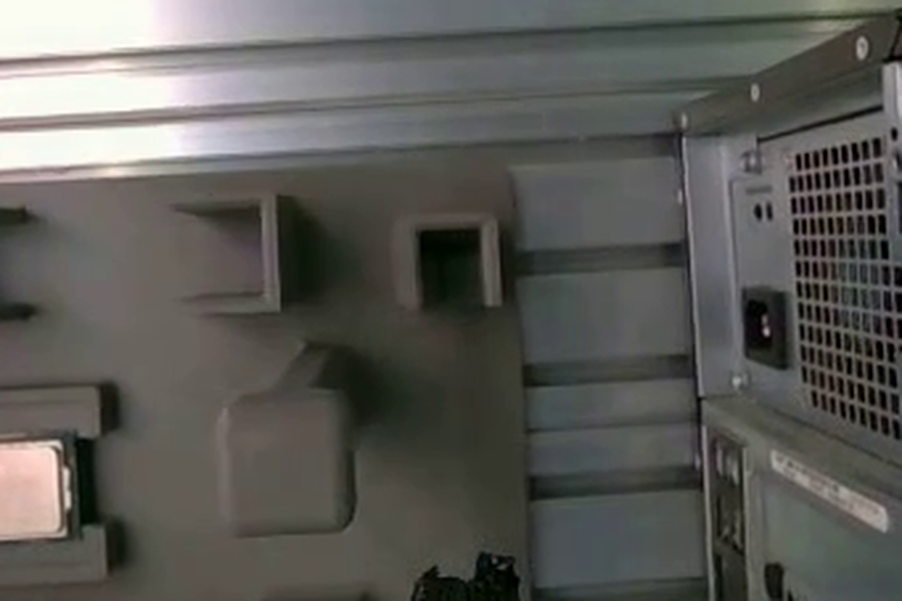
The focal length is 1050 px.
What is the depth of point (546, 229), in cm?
37.6
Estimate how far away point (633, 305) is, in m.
0.376
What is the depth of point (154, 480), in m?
0.365
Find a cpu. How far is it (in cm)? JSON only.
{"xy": [25, 488], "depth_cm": 35.1}
